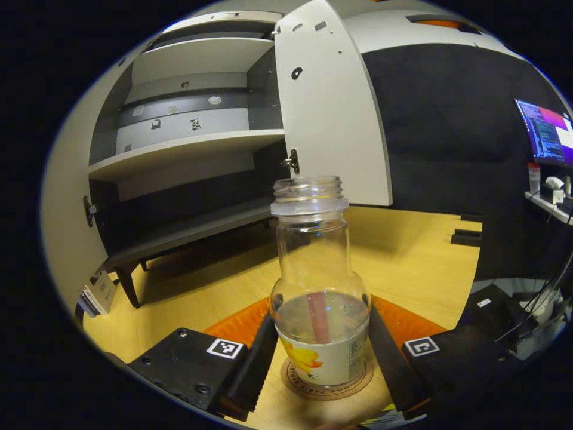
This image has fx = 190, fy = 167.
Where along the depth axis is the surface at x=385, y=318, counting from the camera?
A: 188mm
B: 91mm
B: 91mm

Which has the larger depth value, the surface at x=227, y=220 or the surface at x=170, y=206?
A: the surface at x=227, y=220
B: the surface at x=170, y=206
B: the surface at x=170, y=206

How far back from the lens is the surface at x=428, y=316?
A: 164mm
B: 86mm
A: 164mm

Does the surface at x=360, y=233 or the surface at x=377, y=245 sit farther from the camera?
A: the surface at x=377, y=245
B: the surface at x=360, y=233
B: the surface at x=360, y=233

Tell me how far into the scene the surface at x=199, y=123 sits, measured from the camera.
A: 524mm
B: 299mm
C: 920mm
A: 524mm

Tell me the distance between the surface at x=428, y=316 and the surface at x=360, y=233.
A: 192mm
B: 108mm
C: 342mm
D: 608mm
C: 342mm

